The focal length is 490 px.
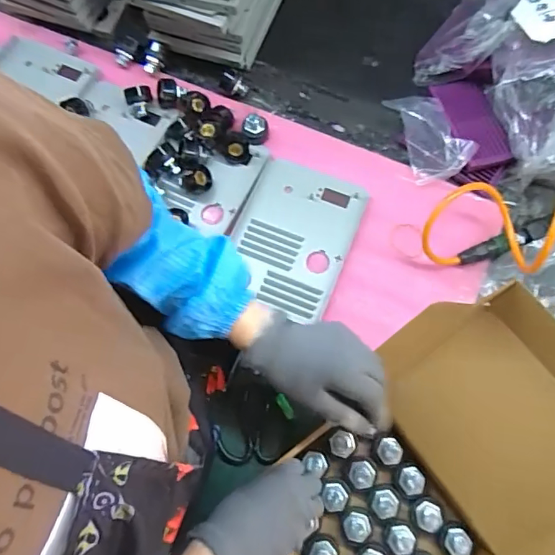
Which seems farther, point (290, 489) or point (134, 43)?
point (134, 43)

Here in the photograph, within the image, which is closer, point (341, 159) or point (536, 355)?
point (536, 355)

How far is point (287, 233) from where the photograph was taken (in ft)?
2.182

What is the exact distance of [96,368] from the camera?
28.3 centimetres

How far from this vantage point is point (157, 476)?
0.317 metres

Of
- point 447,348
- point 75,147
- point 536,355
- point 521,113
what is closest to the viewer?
point 75,147

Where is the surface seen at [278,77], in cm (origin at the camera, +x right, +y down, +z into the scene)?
(0.3, -30.8, 75.0)

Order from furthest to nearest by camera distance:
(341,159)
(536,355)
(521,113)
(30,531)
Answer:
(341,159), (521,113), (536,355), (30,531)

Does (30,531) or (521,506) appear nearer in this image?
(30,531)

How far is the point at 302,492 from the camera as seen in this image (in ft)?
1.595

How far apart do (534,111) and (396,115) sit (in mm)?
187

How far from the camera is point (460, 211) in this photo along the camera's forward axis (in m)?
0.649

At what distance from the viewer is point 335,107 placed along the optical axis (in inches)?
28.70

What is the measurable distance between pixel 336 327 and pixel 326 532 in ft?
0.821

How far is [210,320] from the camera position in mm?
450

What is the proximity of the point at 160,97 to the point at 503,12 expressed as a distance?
510 mm

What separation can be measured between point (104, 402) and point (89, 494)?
0.149ft

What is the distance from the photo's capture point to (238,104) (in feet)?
2.425

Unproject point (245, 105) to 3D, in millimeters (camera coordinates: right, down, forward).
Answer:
(-47, -259, 738)

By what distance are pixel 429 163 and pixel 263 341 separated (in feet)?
1.216

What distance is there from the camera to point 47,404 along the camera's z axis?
0.239 meters

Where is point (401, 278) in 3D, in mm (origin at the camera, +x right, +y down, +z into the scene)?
(163, 1, 632)

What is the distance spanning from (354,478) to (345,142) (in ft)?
1.474
